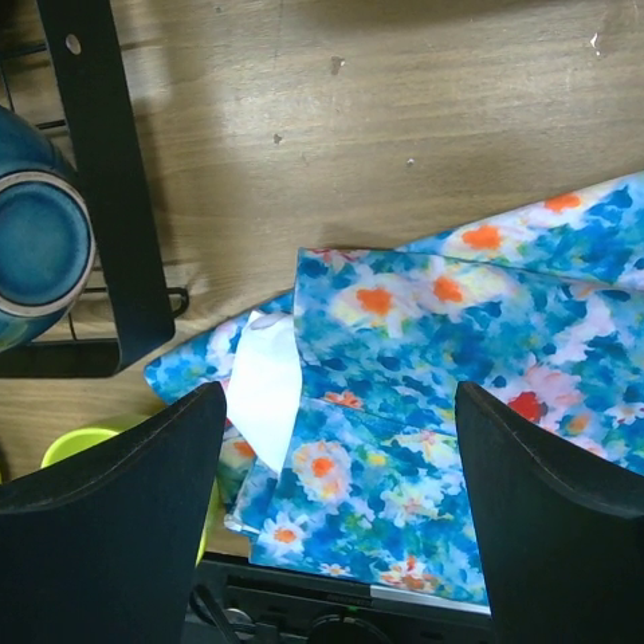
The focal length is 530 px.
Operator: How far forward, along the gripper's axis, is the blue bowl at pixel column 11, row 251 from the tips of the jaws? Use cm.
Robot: 9.0 cm
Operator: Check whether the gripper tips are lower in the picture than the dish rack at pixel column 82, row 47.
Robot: yes
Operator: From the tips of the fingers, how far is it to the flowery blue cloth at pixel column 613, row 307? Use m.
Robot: 0.161 m
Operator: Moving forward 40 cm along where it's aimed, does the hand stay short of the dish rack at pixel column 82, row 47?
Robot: no
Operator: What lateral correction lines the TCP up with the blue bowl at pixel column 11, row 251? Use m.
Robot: left: 0.144 m
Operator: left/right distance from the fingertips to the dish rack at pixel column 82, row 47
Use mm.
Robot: left: 120 mm
